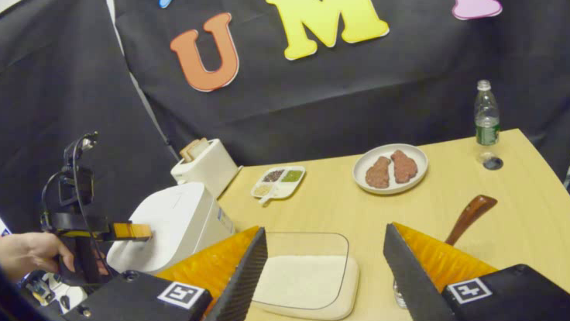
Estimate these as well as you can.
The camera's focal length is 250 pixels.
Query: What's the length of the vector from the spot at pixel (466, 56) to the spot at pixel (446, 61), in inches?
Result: 2.9
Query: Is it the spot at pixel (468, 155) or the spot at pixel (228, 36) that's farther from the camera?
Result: spot at pixel (228, 36)
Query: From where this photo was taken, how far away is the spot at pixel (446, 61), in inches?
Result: 23.1
